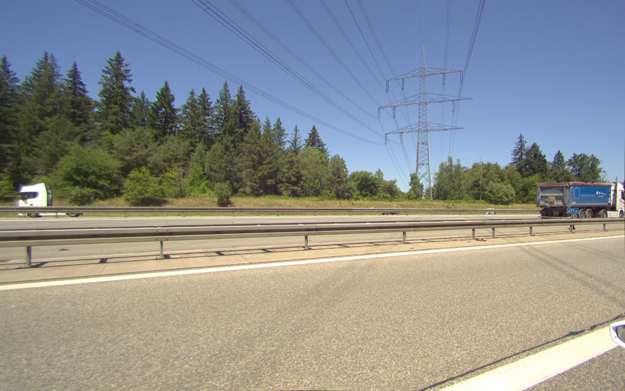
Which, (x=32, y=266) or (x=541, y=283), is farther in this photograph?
(x=32, y=266)

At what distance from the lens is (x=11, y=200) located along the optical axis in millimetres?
49317

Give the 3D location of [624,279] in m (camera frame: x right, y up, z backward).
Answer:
(6.24, -1.58, -6.47)

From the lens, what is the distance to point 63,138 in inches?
2526

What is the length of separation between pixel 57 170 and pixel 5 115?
21.9m

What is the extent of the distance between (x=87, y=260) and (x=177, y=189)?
195 feet

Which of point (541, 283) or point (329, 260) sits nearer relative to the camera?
point (541, 283)

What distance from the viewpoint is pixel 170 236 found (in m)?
7.69

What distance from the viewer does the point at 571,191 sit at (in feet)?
89.9

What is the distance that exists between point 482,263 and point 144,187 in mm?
57627

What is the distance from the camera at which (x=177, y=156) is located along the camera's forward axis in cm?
7681

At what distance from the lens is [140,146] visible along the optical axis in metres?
70.5

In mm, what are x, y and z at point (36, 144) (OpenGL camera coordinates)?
(-55248, 10257, -63648)

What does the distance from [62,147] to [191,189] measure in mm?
25932

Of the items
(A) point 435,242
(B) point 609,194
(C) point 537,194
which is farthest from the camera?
(B) point 609,194

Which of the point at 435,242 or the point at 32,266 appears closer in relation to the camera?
the point at 32,266

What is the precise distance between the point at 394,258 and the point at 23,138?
275 ft

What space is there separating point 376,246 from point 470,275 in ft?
13.2

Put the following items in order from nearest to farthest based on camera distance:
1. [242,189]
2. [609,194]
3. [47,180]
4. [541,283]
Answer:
[541,283]
[609,194]
[47,180]
[242,189]

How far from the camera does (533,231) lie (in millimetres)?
16541

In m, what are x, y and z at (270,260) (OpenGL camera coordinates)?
(-1.09, -1.47, -7.80)

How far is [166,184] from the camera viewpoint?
65.6m

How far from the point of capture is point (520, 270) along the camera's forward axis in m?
7.18
